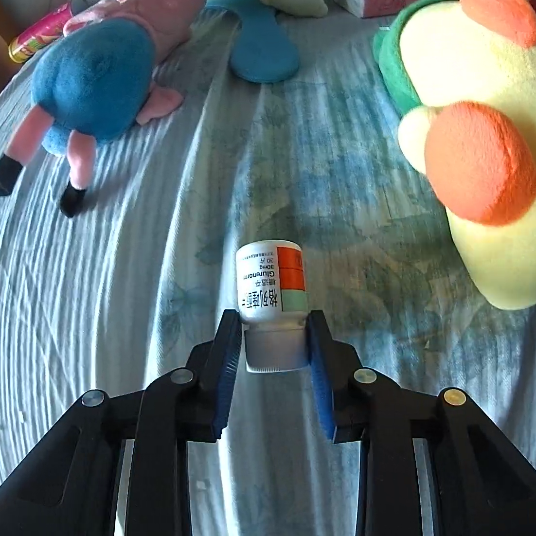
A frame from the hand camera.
Question: Which one is closer up, the small white medicine bottle at (271,293) or the blue brush at (260,45)? Answer in a sentence.
Answer: The small white medicine bottle is closest.

Question: Teleop here, how wide is the small white medicine bottle at (271,293) so I can set the jaws? A rough figure will do. Tell me briefly.
Answer: roughly 3 cm

Question: How long is the small white medicine bottle at (271,293) at its longest point? A rough figure will do. Answer in a sentence.
Answer: That's around 5 cm.

